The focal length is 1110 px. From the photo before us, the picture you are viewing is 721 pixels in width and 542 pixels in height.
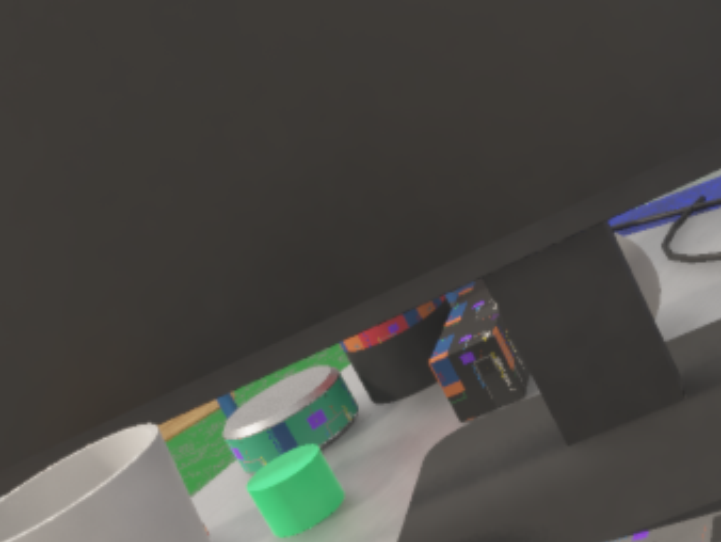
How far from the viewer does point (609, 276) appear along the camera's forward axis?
0.455 metres

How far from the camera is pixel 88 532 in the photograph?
14.84 inches

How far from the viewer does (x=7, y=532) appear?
1.435 ft

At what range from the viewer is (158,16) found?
451 millimetres

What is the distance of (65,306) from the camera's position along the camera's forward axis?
0.496m
